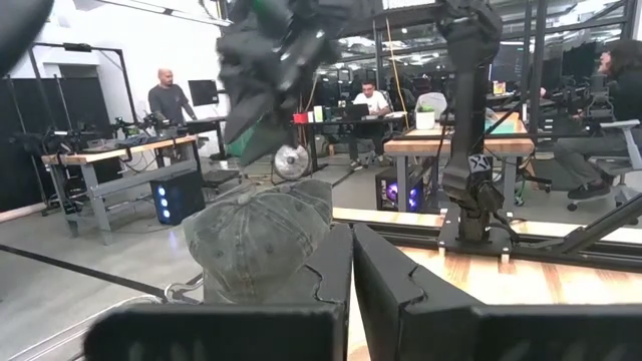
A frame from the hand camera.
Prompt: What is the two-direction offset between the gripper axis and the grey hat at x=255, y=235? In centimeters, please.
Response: Shift 8.9 cm left and 12.8 cm down.

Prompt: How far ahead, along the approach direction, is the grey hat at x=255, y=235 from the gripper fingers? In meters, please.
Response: Still 0.235 m.

